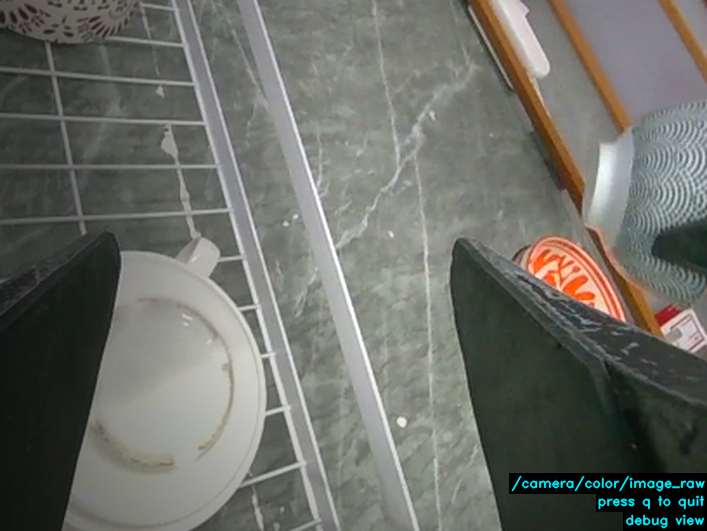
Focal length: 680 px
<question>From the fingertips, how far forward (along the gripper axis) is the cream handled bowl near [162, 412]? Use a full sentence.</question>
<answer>Along the gripper's pointing direction, the cream handled bowl near [162, 412] lies ahead of the fingertips by 0.7 cm.</answer>
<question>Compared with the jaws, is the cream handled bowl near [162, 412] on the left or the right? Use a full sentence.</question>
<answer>To bring the tool in line with the cream handled bowl near [162, 412], nudge it left.</answer>
